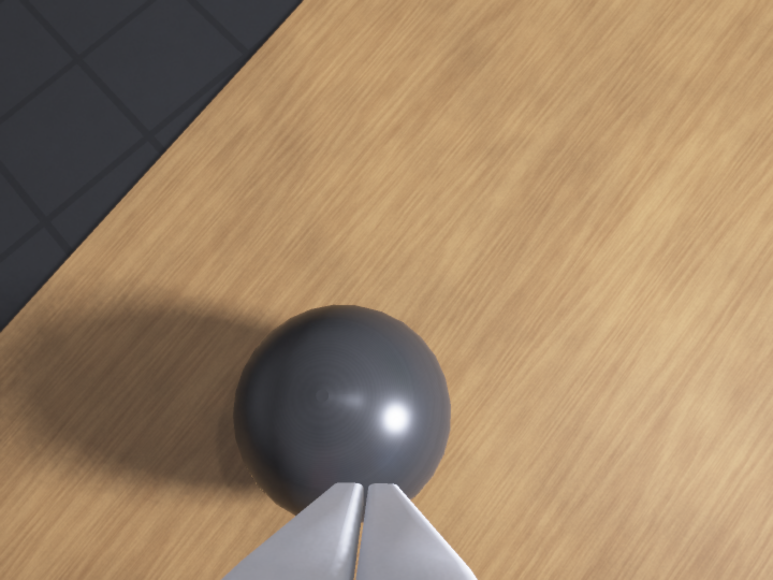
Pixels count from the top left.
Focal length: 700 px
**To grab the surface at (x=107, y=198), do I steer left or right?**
left

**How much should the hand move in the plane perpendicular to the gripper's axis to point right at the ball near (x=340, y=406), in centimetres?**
left 0.9 cm, up 0.9 cm

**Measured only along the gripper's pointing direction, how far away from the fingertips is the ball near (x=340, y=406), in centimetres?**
3.0 cm

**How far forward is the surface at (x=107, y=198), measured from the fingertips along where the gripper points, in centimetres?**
14.3 cm

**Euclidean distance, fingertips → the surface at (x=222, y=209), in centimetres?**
15.8 cm

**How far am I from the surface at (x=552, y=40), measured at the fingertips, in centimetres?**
21.0 cm

